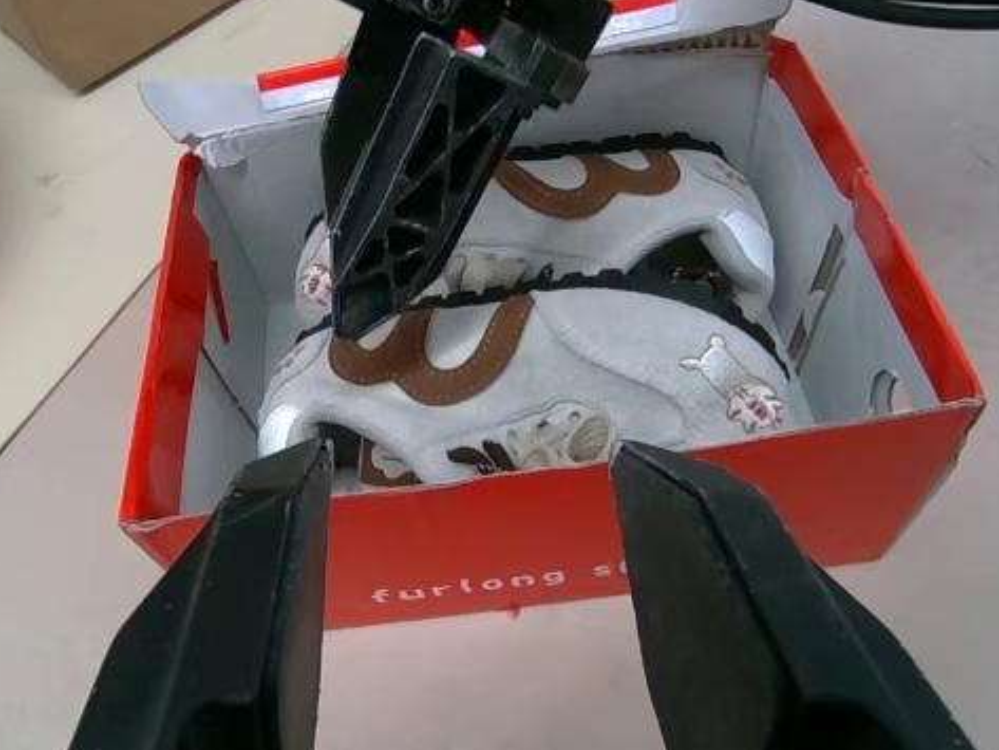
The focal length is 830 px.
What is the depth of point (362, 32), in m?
0.176
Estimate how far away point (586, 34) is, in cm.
17.4
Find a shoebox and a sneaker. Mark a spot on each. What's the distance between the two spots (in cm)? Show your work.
Shoebox: at (693, 62), depth ≈ 25.4 cm
Sneaker: at (539, 375), depth ≈ 22.0 cm
Difference in the image plane ≈ 11.3 cm
Depth difference = 25.4 - 22.0 = 3.4 cm
Straight-line distance = √(difference in the image plane² + depth difference²) = √(11.3² + 3.4²) = 11.8 cm
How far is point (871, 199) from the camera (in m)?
0.204
